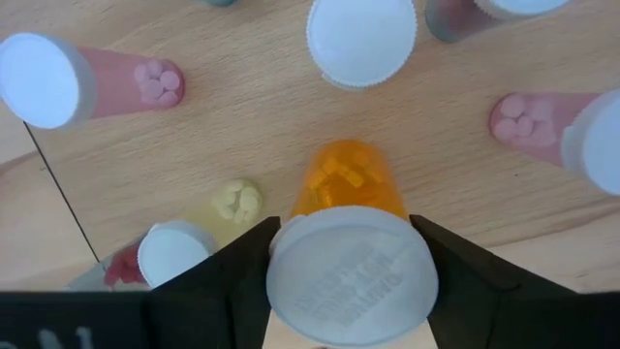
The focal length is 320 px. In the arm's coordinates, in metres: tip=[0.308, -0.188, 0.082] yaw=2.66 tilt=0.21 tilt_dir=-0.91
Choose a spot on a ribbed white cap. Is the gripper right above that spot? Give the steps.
Ribbed white cap: pixel (351, 267)
Where the gripper would land: (345, 230)
Offset right in the picture ≈ 0.004 m
Offset up in the picture ≈ 0.005 m (measured in the arm's xy plane; from this camera angle, the point appears below the landing spot)
Picture right, in the arm's axes = (cos(yaw), sin(yaw)) = (cos(2.66), sin(2.66)) = (-0.886, 0.463)
Picture up, in the arm's axes = (-sin(yaw), cos(yaw)) = (-0.463, -0.886)
Move = offset right × picture right + offset up × picture up = 0.004 × (-0.886, 0.463) + 0.005 × (-0.463, -0.886) = (-0.006, -0.003) m
New position = tip + move = (0.308, -0.188) + (-0.006, -0.003) = (0.302, -0.191) m
Distance to move = √((-0.006)² + (-0.003)²) = 0.007 m
Lined up (within 0.02 m)? 0.007 < 0.02, so yes
